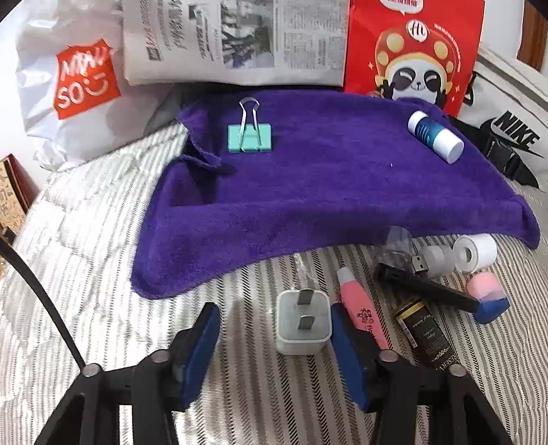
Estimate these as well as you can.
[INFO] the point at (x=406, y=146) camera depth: 260 mm.
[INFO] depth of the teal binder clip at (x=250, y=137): 233 mm.
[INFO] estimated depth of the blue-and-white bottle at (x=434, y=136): 243 mm.
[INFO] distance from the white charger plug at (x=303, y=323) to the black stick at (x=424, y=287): 83 mm.
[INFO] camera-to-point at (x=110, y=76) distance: 178 mm.
